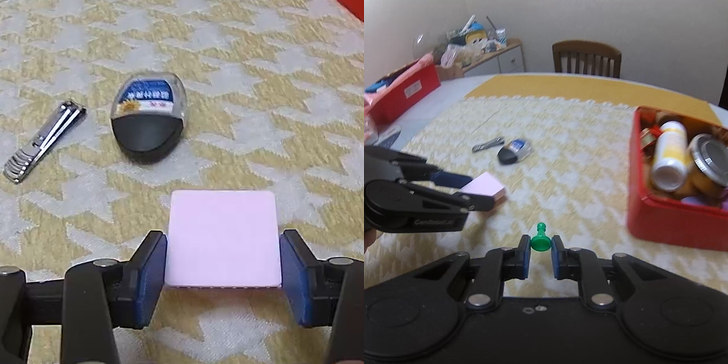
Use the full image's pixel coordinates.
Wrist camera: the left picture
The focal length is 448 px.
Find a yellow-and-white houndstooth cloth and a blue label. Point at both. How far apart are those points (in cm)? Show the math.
Yellow-and-white houndstooth cloth: pixel (287, 119), depth ≈ 23.9 cm
Blue label: pixel (152, 92), depth ≈ 22.9 cm
Offset across the image ≈ 7.3 cm
Depth offset = 23.9 − 22.9 = 1.0 cm
Total distance = √(offset across the image² + depth offset²) = √(7.3² + 1.0²) = 7.4 cm
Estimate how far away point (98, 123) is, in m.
0.238
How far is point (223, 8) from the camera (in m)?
0.311
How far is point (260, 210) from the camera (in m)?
0.160
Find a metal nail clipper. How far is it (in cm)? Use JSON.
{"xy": [46, 142], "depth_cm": 22.2}
